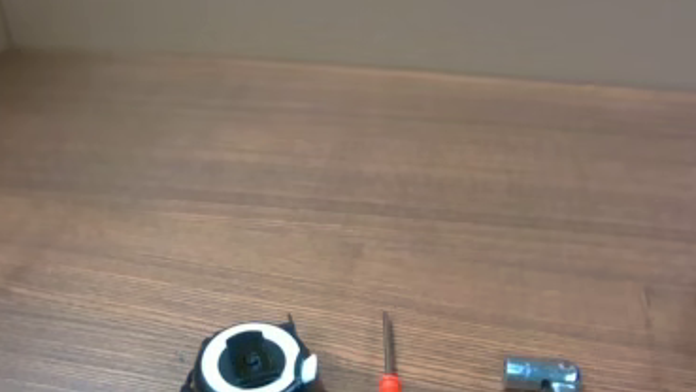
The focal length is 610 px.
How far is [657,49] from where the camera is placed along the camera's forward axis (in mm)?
567

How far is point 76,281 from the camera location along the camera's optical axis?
357mm

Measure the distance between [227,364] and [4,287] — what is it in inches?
7.10

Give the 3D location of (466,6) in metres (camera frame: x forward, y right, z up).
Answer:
(0.578, 0.106, 0.171)

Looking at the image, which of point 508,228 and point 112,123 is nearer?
point 508,228

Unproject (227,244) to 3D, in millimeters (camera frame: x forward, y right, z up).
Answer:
(389, -78, -31)

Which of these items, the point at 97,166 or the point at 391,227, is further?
the point at 97,166

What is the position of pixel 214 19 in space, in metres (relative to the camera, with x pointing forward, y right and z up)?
(0.634, -0.139, 0.181)

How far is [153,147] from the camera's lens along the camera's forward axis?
49.3 cm

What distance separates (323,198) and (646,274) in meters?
0.21

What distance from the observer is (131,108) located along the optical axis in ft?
1.82

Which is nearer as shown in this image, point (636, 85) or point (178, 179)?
point (178, 179)

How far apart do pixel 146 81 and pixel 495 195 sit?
36.5 centimetres

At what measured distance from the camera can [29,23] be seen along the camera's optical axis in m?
0.68

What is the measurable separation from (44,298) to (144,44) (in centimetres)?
39.6

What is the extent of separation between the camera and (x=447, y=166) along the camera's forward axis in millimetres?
470

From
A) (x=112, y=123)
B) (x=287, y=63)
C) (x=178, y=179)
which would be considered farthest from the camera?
(x=287, y=63)

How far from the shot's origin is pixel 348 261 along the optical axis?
37.7 centimetres

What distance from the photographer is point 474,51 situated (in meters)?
0.60

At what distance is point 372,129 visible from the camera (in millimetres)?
519

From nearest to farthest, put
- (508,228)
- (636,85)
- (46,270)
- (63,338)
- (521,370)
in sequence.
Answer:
1. (521,370)
2. (63,338)
3. (46,270)
4. (508,228)
5. (636,85)

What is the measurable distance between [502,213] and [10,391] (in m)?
0.31

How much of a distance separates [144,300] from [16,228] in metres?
0.13
